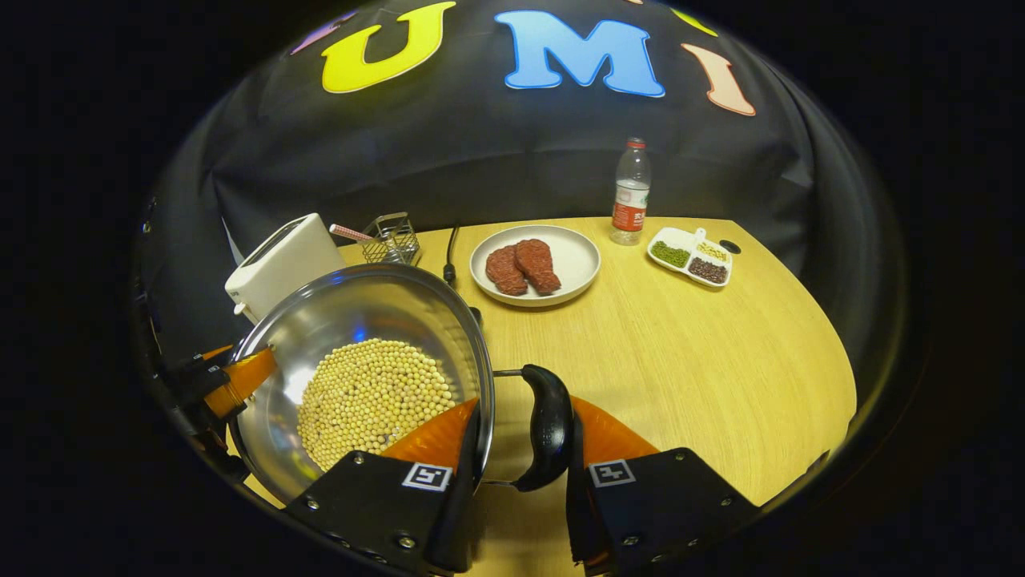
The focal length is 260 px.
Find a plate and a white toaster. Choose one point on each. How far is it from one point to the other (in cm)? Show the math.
Plate: at (574, 251), depth: about 42.3 cm
White toaster: at (297, 257), depth: about 28.0 cm
Offset across the image: about 43.2 cm
Depth offset = 42.3 - 28.0 = 14.3 cm
Distance = sqrt(offset across the image^2 + depth offset^2) = sqrt(43.2^2 + 14.3^2) = 45.5 cm
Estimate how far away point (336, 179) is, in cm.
43.3
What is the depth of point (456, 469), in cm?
7.1
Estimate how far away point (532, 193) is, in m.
0.50
